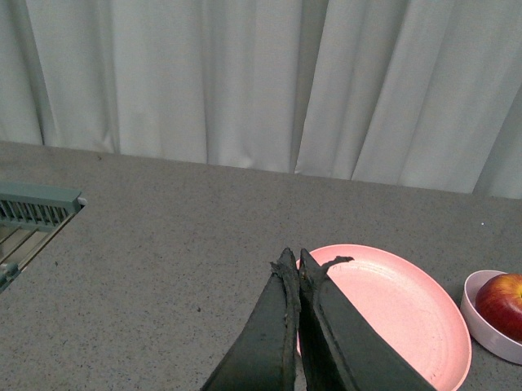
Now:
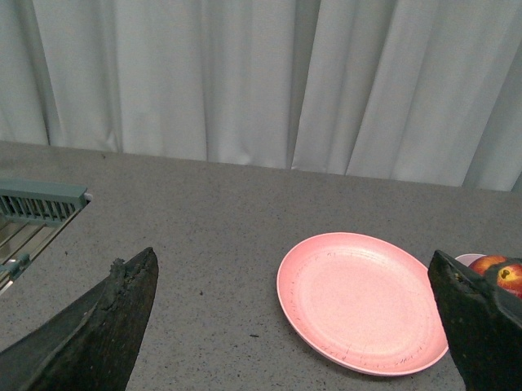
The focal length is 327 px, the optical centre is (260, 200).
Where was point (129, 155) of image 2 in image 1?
[126, 156]
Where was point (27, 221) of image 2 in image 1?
[18, 226]
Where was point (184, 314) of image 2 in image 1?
[180, 333]
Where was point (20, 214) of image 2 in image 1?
[12, 218]
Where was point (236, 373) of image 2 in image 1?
out of view
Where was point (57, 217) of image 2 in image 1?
[50, 222]
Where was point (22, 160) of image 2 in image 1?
[14, 160]
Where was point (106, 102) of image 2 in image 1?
[102, 101]
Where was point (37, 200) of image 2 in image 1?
[29, 204]
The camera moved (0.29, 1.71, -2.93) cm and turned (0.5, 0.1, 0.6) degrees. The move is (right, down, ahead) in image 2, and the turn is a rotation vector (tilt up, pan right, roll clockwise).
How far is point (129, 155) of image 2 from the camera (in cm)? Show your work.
In image 1: (126, 156)
Lens distortion: small
Without the rotation = (126, 156) rotated by (-0.5, -0.1, -0.6) degrees = (125, 160)
Disparity in y = 160 - 155 = 5 px, too small to triangulate
Depth ~ 77.5 cm
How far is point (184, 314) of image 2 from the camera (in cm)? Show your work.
In image 1: (180, 333)
Lens distortion: small
Without the rotation = (180, 333) rotated by (-0.5, -0.1, -0.6) degrees = (181, 337)
Disparity in y = 337 - 314 = 23 px
Pixels from centre = 337 - 200 = 137 px
Depth = (focal length * move down - pixels from centre * move ahead) / disparity = (327 * 1.71 - 137 * (-2.93)) / 23 = (559.17 - (-401.41)) / 23 = 960.58 / 23 = 41.8 cm
